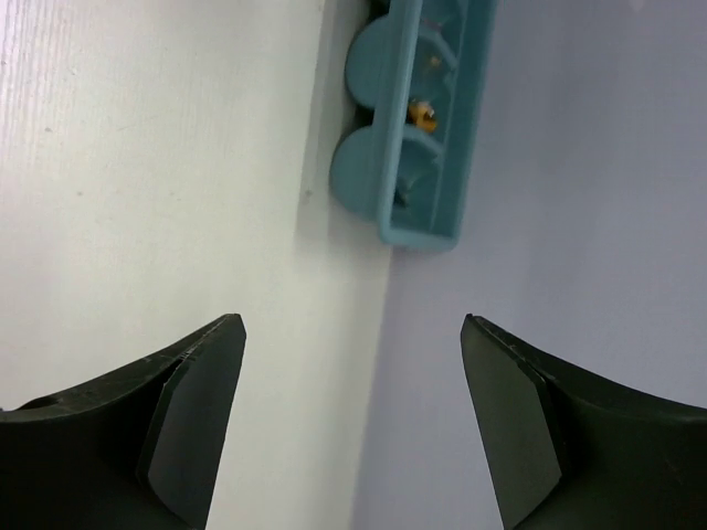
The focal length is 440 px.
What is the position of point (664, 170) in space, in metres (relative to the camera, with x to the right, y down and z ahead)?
(0.413, -0.121, 0.564)

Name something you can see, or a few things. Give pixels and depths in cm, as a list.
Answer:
- distant tray (424, 215): 69.3 cm

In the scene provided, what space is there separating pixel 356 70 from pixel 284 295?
0.861ft

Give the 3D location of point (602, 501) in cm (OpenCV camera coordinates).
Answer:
(3.9, 3.7, 6.7)

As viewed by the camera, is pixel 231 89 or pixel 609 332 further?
pixel 609 332

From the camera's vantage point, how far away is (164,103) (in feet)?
1.008

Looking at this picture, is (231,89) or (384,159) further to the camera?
(384,159)

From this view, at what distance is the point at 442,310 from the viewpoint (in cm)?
70.2

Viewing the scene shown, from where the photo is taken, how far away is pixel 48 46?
0.239 m

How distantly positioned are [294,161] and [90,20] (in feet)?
0.721

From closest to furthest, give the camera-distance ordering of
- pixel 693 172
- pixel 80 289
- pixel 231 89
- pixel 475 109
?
pixel 80 289
pixel 231 89
pixel 693 172
pixel 475 109

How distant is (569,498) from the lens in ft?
0.244

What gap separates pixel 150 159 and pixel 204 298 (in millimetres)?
123

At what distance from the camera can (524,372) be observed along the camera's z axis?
0.092 metres

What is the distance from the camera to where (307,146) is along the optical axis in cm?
46.4

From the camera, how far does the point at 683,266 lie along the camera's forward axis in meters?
0.551

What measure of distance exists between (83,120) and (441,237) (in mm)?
470

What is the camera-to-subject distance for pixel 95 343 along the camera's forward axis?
0.290 metres
